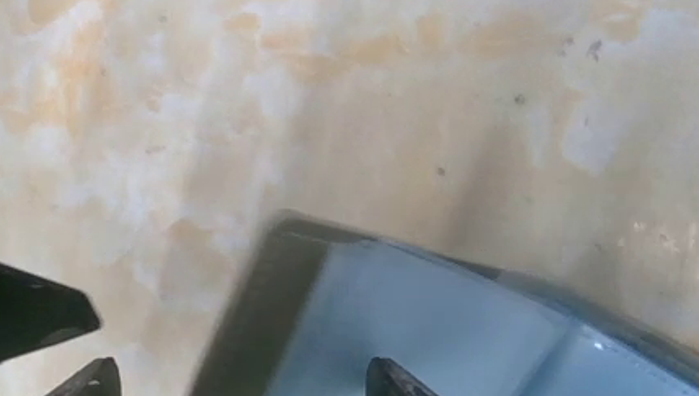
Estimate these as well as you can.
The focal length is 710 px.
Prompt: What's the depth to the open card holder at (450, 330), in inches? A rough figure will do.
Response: 6 in

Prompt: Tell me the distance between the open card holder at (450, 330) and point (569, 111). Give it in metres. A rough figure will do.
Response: 0.06 m

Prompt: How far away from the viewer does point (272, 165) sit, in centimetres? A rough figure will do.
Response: 22 cm

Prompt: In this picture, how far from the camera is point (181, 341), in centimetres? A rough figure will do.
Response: 23 cm

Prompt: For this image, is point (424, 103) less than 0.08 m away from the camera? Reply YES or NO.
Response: NO

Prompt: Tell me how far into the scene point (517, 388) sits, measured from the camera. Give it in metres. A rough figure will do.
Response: 0.17 m

